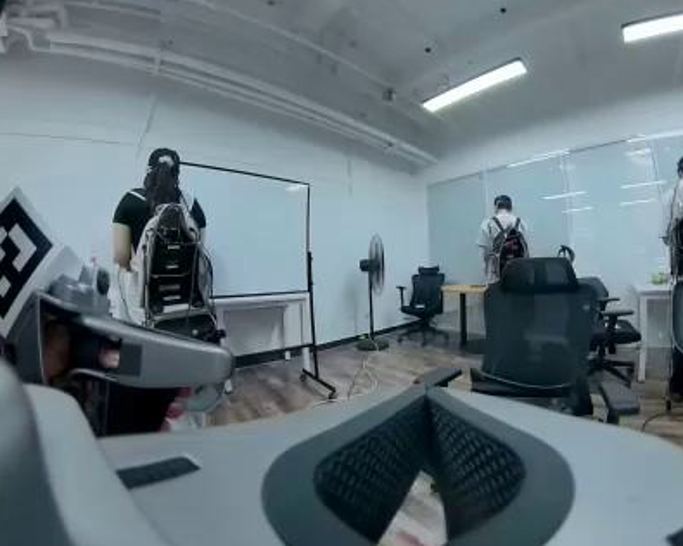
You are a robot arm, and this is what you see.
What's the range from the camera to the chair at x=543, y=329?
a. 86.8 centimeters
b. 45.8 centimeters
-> a.
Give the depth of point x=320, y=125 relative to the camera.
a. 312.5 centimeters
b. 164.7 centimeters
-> a.
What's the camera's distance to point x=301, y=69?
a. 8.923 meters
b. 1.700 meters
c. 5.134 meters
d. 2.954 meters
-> d.
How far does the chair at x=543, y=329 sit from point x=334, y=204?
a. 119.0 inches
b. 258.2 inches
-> a.
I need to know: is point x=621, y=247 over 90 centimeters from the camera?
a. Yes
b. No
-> a.
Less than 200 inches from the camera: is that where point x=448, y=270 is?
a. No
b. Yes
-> b.
